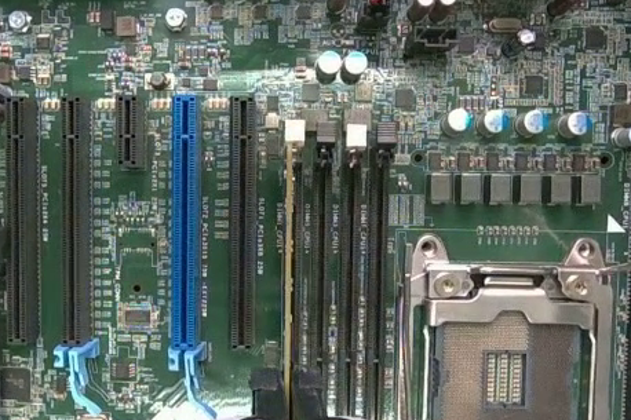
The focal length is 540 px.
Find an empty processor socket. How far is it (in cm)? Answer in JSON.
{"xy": [504, 366], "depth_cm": 19.6}
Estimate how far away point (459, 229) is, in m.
0.196
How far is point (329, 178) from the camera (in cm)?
19.4
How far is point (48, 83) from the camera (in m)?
0.201
